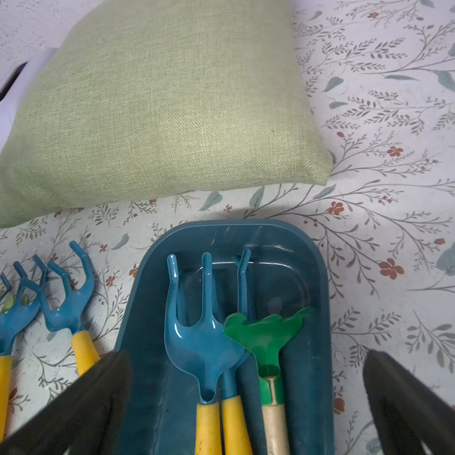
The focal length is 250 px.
1. In the gripper's camera frame: up or down to point at the pillow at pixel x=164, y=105?
(A) up
(B) down
(A) up
2. Please report the left/right offset of the pillow from the gripper.
(A) 79 millimeters to the right
(B) 79 millimeters to the left
(B) 79 millimeters to the left
3. What forward advance puts the fingertips level with the pillow?
(A) 196 millimeters
(B) 671 millimeters
(C) 445 millimeters
(D) 296 millimeters
(A) 196 millimeters
